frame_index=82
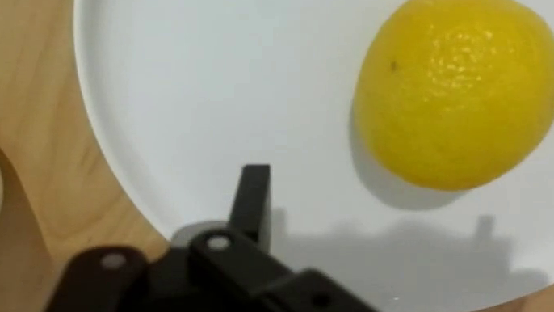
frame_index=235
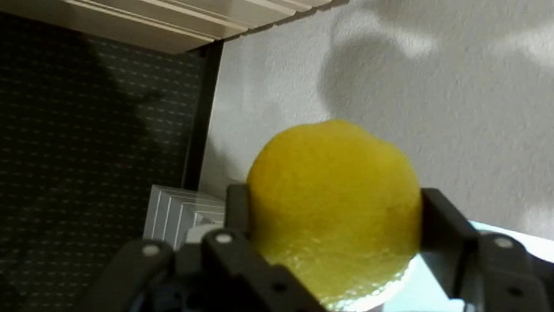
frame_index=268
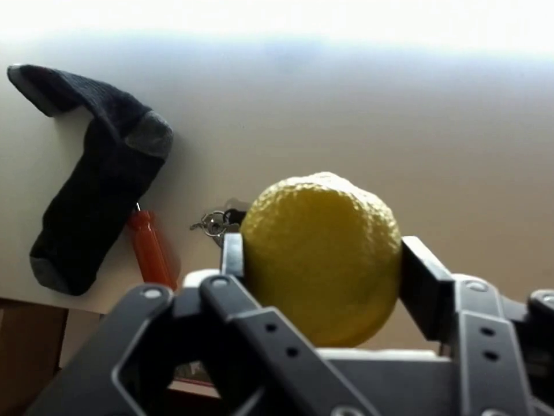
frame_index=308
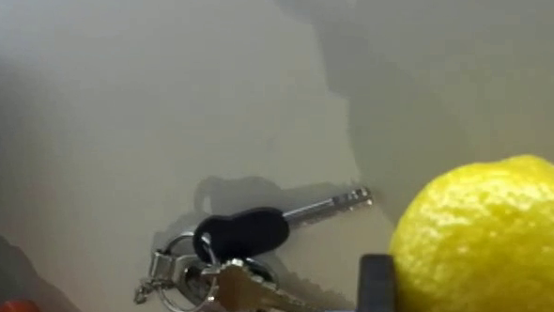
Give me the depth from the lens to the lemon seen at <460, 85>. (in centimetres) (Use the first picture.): 17.7
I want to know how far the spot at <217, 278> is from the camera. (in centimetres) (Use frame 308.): 23.2
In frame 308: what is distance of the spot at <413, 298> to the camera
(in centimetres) 14.6
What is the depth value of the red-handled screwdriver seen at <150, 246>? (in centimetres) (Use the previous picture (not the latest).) 40.5
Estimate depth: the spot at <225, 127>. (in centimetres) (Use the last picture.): 24.1
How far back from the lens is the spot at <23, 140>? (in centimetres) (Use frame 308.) 27.0
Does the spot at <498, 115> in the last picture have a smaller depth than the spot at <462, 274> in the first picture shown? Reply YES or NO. YES
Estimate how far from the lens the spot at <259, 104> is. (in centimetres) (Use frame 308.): 23.5
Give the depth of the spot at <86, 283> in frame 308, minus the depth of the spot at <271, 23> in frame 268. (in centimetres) -19.3
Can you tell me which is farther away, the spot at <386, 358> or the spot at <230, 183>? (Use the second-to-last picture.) spot at <230, 183>
